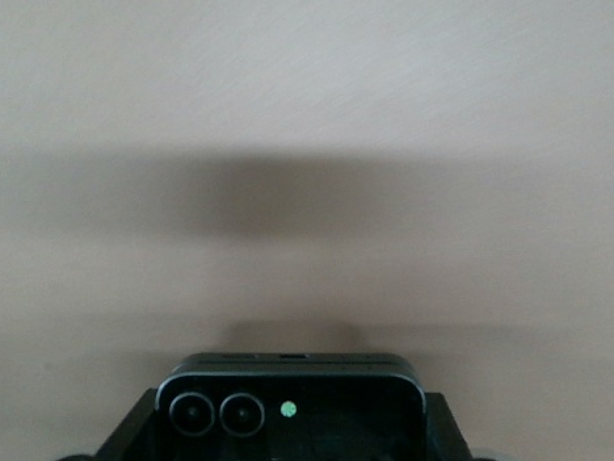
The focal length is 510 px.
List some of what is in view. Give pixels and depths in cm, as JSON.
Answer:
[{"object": "small squarish black flip phone", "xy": [297, 435], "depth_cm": 13.4}]

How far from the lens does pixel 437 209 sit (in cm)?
18.2

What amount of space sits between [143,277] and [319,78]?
97 millimetres

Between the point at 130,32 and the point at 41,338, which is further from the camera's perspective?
the point at 41,338

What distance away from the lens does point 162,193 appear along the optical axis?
0.604 feet

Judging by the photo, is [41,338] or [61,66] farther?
[41,338]

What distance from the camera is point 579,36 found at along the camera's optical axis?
16.7 centimetres

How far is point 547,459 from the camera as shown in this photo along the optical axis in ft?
0.658

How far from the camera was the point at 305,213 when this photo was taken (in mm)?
184

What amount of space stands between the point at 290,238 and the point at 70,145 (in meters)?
0.085

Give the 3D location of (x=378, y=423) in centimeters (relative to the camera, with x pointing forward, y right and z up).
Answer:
(13.4, 1.9, -5.0)

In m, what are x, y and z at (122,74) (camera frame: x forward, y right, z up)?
(0.176, -0.063, 0.054)

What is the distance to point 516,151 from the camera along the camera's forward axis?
0.176 meters

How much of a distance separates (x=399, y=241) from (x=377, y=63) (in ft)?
0.207

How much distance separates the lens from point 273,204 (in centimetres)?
18.3

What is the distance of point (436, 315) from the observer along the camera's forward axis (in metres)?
0.190

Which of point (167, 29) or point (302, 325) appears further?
point (302, 325)

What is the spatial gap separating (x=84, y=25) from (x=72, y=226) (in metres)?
0.070
